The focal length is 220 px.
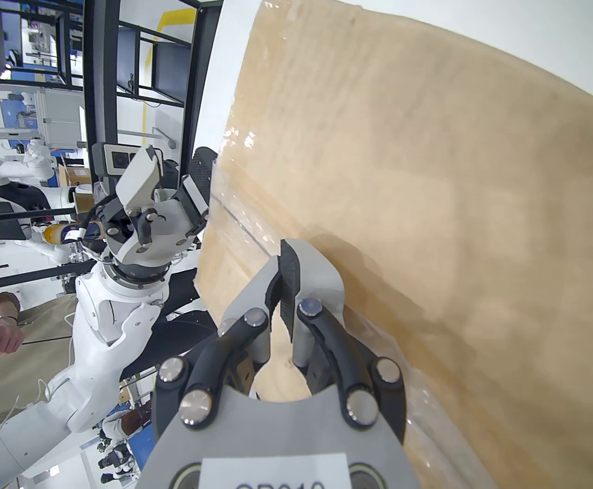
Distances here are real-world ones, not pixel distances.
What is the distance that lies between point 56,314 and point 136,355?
1.935ft

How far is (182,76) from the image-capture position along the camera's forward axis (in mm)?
1373

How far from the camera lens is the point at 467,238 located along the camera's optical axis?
0.312 ft

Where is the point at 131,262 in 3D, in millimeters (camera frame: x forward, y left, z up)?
(206, 140, -13)

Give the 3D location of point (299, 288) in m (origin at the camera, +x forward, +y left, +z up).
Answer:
(0.090, -0.006, -0.017)

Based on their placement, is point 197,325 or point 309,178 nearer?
point 309,178

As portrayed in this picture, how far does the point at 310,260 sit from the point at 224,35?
45.4 centimetres

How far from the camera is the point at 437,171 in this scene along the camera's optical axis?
0.101 meters

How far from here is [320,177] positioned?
0.418ft

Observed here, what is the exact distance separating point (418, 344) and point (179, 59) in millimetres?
1923

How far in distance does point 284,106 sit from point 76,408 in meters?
0.567

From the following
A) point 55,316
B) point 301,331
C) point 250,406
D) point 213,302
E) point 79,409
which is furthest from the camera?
point 55,316

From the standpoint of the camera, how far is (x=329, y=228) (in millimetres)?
129

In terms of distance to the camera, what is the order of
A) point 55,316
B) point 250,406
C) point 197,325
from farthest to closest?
point 197,325
point 55,316
point 250,406

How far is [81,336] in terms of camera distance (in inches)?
12.41

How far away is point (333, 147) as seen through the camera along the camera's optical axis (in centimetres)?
12.1

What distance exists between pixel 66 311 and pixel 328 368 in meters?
0.947

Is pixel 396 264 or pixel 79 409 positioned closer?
pixel 396 264

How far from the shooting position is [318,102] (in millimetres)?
123

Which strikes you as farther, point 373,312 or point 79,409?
point 79,409

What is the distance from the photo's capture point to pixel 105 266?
235 mm

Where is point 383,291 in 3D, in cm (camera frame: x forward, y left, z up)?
(11.5, -5.2, -2.3)

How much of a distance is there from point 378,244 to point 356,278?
2.3 cm
